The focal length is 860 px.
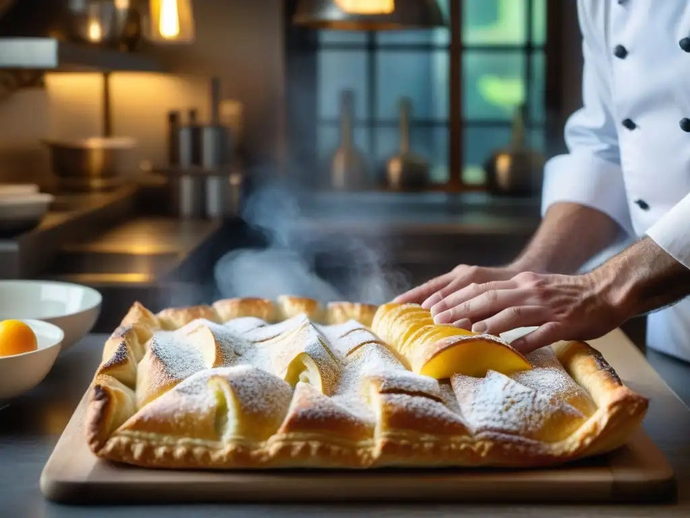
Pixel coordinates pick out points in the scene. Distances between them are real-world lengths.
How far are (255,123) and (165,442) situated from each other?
3944mm

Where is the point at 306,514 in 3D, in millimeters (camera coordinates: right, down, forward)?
(-37, 245, 826)

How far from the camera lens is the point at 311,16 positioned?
2.41m

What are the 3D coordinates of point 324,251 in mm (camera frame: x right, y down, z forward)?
(-96, -33, 4004)

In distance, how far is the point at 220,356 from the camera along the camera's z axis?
1082 millimetres

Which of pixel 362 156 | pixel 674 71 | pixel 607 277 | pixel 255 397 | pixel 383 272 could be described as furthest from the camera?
pixel 362 156

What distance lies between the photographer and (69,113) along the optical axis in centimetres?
429

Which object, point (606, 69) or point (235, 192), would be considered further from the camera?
point (235, 192)

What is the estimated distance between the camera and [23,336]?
1111mm

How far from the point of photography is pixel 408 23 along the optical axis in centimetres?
238

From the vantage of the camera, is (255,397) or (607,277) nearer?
(255,397)

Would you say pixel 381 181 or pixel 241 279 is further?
pixel 381 181

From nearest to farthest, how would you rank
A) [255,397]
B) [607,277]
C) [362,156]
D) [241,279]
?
1. [255,397]
2. [607,277]
3. [241,279]
4. [362,156]

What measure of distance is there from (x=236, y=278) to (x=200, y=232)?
3.84ft

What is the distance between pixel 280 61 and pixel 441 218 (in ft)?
4.09

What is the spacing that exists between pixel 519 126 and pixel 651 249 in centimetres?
344

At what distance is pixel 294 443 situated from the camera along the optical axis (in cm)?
85

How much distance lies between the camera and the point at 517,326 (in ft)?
3.76

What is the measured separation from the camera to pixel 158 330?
1275 mm

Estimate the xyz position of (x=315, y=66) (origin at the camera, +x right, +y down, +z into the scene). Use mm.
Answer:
(-166, -1092, 4887)

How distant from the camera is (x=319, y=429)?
2.81 ft

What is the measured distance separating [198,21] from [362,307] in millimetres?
3551

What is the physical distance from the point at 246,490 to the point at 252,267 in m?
1.98
